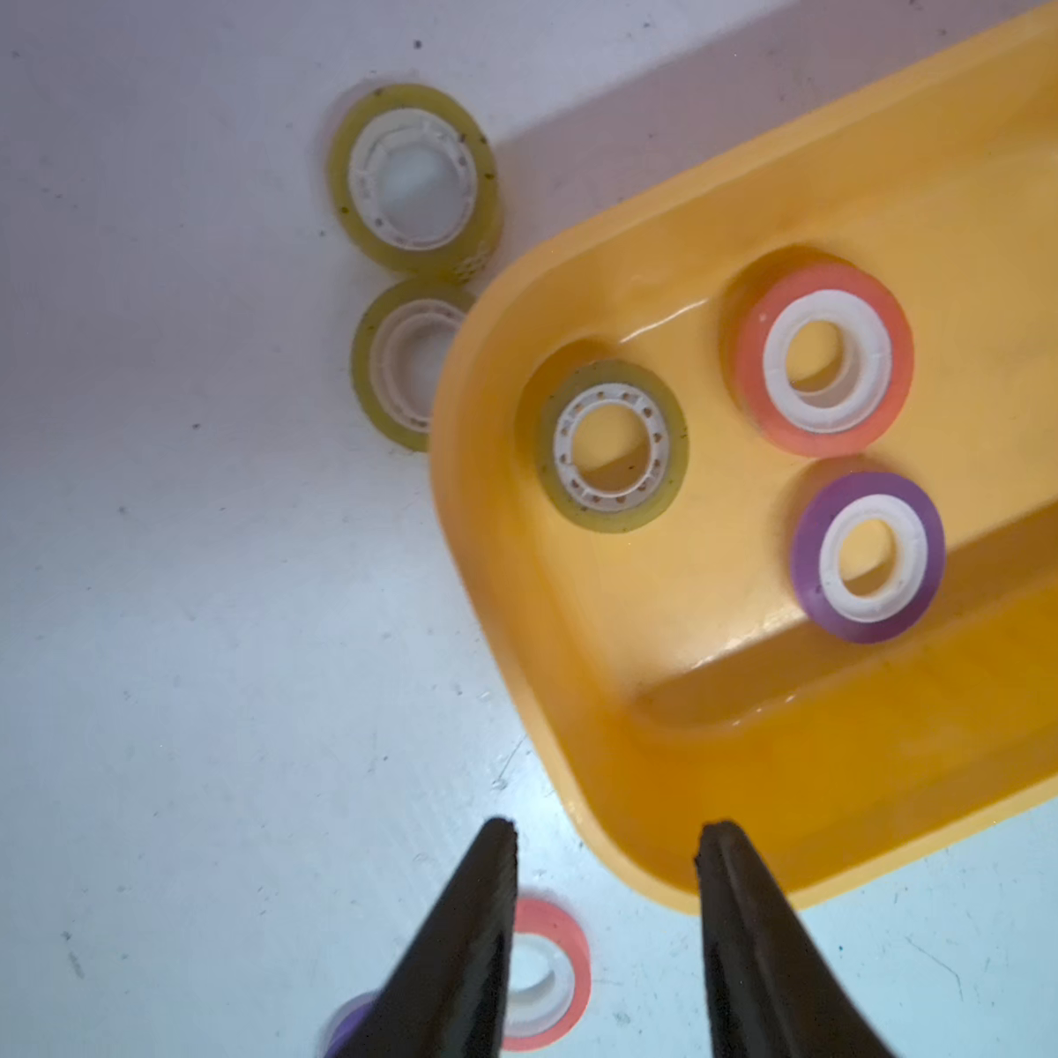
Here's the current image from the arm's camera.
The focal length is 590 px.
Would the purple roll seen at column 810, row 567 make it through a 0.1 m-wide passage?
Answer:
Yes
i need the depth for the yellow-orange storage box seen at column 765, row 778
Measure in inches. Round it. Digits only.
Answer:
8
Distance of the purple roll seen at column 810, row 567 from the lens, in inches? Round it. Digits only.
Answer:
8
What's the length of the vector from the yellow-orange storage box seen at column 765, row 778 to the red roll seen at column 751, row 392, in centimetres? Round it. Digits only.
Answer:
12
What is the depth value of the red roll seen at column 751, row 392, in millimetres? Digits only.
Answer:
181
